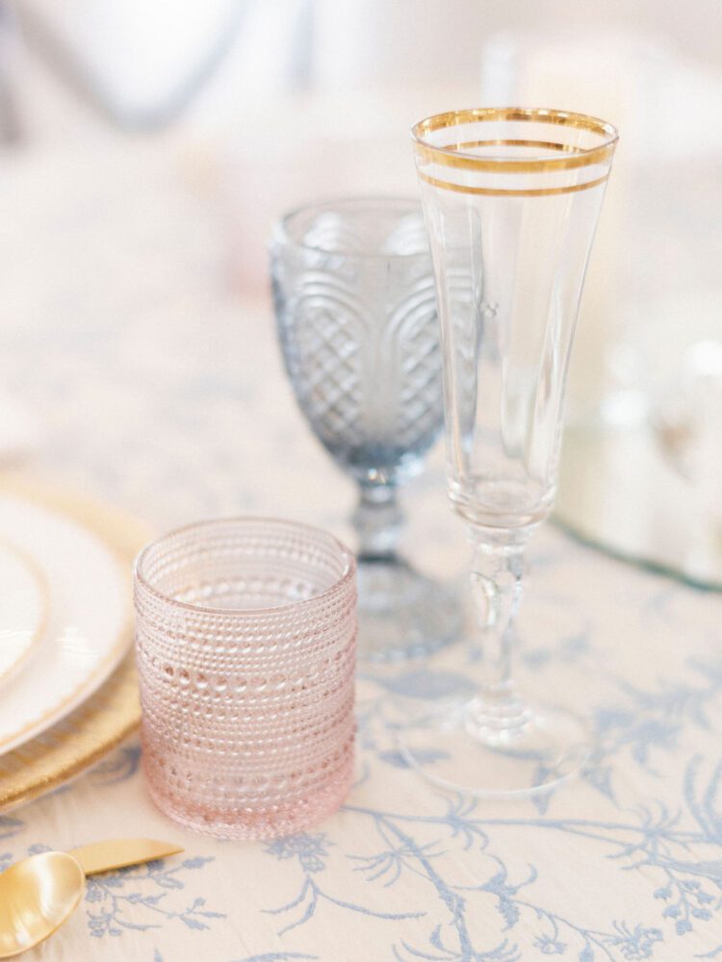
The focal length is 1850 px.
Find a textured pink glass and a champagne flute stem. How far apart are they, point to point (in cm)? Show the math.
Textured pink glass: at (247, 674), depth ≈ 60.0 cm
Champagne flute stem: at (497, 628), depth ≈ 66.4 cm
Gap in the image plane ≈ 8.6 cm
Depth gap = 66.4 − 60.0 = 6.4 cm
Total distance = √(gap in the image plane² + depth gap²) = √(8.6² + 6.4²) = 10.7 cm
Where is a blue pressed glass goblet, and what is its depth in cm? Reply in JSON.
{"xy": [367, 391], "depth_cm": 73.7}
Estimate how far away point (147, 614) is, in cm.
60.7
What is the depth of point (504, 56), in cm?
93.5
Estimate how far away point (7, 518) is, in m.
0.74
